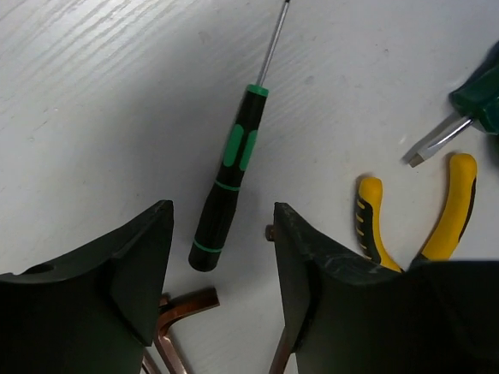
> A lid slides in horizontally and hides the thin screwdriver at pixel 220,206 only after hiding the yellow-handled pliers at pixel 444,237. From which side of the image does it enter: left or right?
right
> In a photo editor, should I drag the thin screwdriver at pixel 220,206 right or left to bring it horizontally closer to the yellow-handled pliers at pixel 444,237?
right
